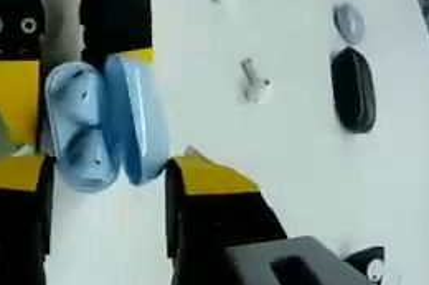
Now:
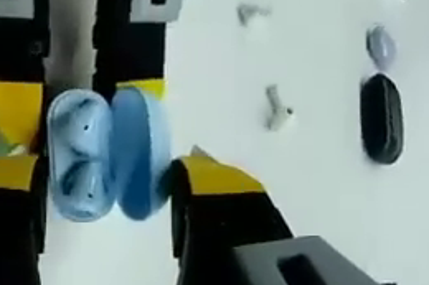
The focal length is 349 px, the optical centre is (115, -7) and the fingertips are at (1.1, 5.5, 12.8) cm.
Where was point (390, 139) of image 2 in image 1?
[363, 110]
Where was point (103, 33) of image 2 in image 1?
[90, 9]
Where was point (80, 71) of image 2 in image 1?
[67, 48]
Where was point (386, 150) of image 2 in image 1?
[360, 121]
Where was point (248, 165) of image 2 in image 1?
[239, 162]
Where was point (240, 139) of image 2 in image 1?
[222, 110]
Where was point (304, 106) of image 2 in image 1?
[279, 78]
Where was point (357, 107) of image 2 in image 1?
[329, 80]
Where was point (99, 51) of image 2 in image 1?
[86, 27]
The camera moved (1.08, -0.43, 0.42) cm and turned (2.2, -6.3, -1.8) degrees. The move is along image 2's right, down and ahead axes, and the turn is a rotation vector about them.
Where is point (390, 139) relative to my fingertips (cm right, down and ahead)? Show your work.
Match in image 1: (363, 110)
Lens distortion: too large to triangulate
Estimated depth ≈ 22.0 cm
Right of the camera ≈ 24.6 cm
Down from the camera ≈ 13.1 cm
Offset = (right, down, depth) - fingertips = (24.6, 13.1, 22.0) - (1.1, 5.5, 12.8) = (23.5, 7.6, 9.2) cm
Between the fingers? no
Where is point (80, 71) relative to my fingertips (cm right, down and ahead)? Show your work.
Match in image 1: (67, 48)
Lens distortion: small
With the camera's turn undone = (67, 48) rotated by (-2.2, 6.3, 1.8) degrees = (104, 60)
Shift in x = 104 - 80 = 24 px
Pixels from centre = 104 - 115 = -11 px
Depth = (focal length * move right - pixels from centre * move ahead) / shift = (349 * 1.08 - (-11) * 0.42) / 24 = (376.92 - (-4.62)) / 24 = 381.54 / 24 = 15.9 cm
Right of the camera ≈ -1.7 cm
Down from the camera ≈ 3.7 cm
Offset = (right, down, depth) - fingertips = (-1.7, 3.7, 15.9) - (1.1, 5.5, 12.8) = (-2.8, -1.8, 3.1) cm
Between the fingers? no
